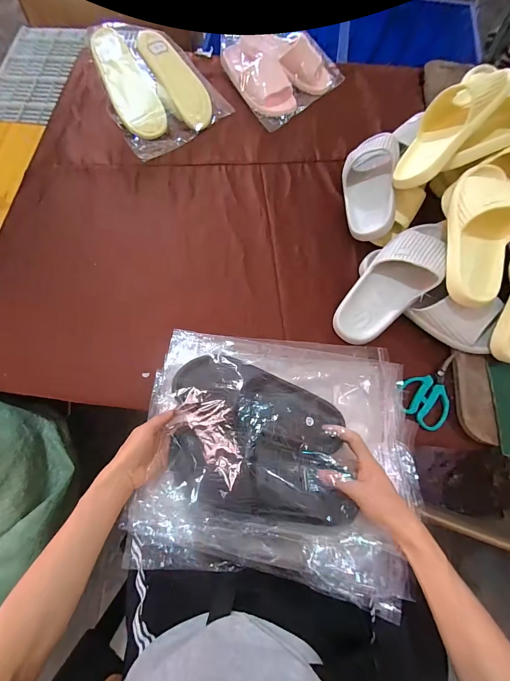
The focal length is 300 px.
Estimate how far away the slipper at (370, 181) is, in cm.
61.9
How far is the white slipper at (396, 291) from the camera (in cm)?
53.9
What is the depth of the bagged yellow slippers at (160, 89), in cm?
72.0
